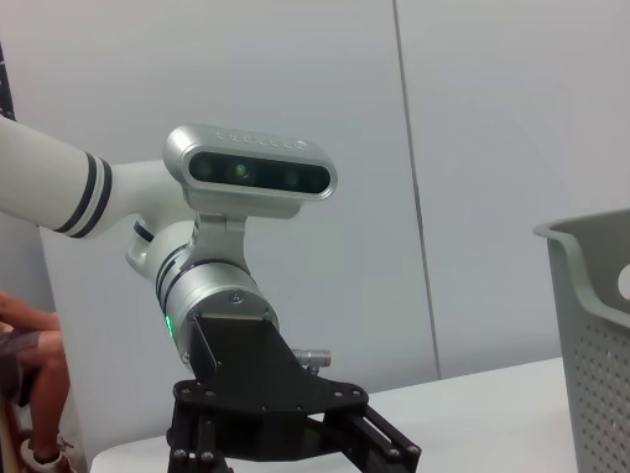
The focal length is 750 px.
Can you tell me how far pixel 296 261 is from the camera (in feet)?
2.681

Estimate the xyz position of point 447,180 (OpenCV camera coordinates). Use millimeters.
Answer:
(146, -62, 834)

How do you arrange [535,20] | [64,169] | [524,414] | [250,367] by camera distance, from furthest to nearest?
[535,20] → [524,414] → [64,169] → [250,367]

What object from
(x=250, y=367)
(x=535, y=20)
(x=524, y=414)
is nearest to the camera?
(x=250, y=367)

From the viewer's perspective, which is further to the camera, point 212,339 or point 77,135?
point 77,135

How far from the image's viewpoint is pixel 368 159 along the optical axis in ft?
2.676

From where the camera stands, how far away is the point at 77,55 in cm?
74.9

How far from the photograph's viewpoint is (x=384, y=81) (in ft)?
2.645

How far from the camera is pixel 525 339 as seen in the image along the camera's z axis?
0.876m

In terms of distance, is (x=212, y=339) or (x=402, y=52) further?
(x=402, y=52)

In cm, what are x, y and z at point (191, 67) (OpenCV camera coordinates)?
(-12.6, -17.2, 77.0)

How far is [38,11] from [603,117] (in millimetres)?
605

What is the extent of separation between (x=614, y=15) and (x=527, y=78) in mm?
114

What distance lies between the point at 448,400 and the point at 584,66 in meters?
0.393

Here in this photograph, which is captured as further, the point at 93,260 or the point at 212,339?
the point at 93,260

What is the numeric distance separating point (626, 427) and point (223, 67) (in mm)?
527

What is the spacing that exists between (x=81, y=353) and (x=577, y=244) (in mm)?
540

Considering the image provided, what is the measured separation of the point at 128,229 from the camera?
0.771m

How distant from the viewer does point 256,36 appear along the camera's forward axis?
0.777 meters

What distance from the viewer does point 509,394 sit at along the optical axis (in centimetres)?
75.4

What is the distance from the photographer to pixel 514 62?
82.6 centimetres

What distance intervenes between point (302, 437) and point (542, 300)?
23.46 inches

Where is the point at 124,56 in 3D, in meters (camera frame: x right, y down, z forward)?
(-0.191, -0.181, 0.757)
